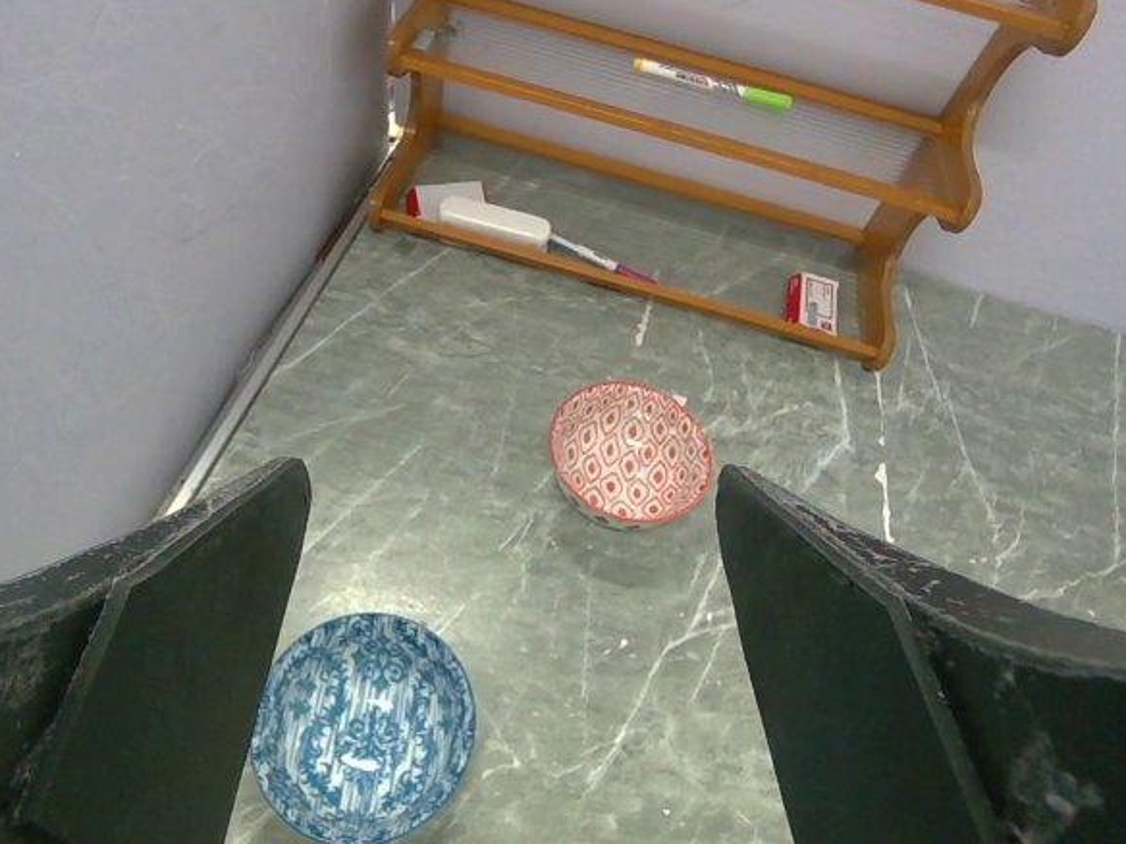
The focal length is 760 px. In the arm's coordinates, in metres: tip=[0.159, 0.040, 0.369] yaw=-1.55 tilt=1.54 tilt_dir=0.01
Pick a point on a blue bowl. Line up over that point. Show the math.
Blue bowl: pixel (367, 717)
Spot straight below the gripper: (415, 796)
Gap right in the image ~ -0.031 m
Gap up in the image ~ 0.045 m
Image right, in the arm's axes = (cos(yaw), sin(yaw)) = (cos(-1.55), sin(-1.55)) = (0.021, -1.000)
Image up, in the arm's axes = (-sin(yaw), cos(yaw)) = (1.000, 0.021)
Move = gap right * image right + gap up * image up = -0.031 * (0.021, -1.000) + 0.045 * (1.000, 0.021) = (0.044, 0.032) m
Goal = tip + move = (0.159, 0.040) + (0.044, 0.032) = (0.203, 0.072) m
Length of the move = sqrt(0.044**2 + 0.032**2) = 0.054 m
Lined up before moving (within 0.02 m)? 0.054 >= 0.02, so no
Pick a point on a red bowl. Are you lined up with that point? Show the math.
Red bowl: pixel (627, 448)
Spot straight below the gripper: (415, 796)
Gap right in the image ~ 0.141 m
Gap up in the image ~ 0.249 m
Image right, in the arm's axes = (cos(yaw), sin(yaw)) = (cos(-1.55), sin(-1.55)) = (0.021, -1.000)
Image up, in the arm's axes = (-sin(yaw), cos(yaw)) = (1.000, 0.021)
Move = gap right * image right + gap up * image up = 0.141 * (0.021, -1.000) + 0.249 * (1.000, 0.021) = (0.252, -0.136) m
Goal = tip + move = (0.159, 0.040) + (0.252, -0.136) = (0.411, -0.096) m
Length of the move = sqrt(0.252**2 + (-0.136)**2) = 0.286 m
Lined up (within 0.02 m)? 0.286 >= 0.02, so no
